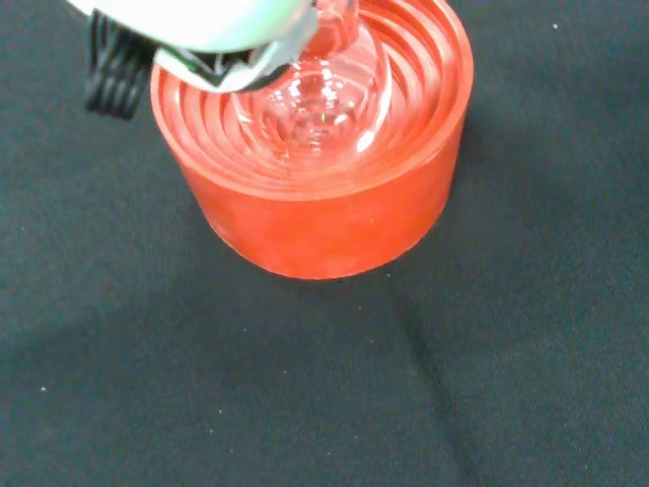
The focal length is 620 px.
**How far from the camera would you say pixel (x=614, y=205) is? Report lengths in inches.**
8.2 inches.

**From pixel (x=587, y=266), how far is pixel (x=368, y=119)? Report lengths in inches.**
3.3 inches.

**What's the range from the camera to pixel (x=538, y=420)? Report lengths in inches.**
7.0 inches.

**depth of pixel (x=554, y=53)
Report lengths in inches.**
9.6 inches.

**How far does pixel (x=587, y=266) lie from the point of view of this shot? Report lengths in inches.**
7.9 inches.

**Estimate how far from the lens pixel (x=368, y=119) is. Report lengths in inches.**
7.4 inches.

**Determine whether pixel (x=277, y=248) is positioned at a distance of less than 20 inches from the camera. (yes/no)**
Yes.

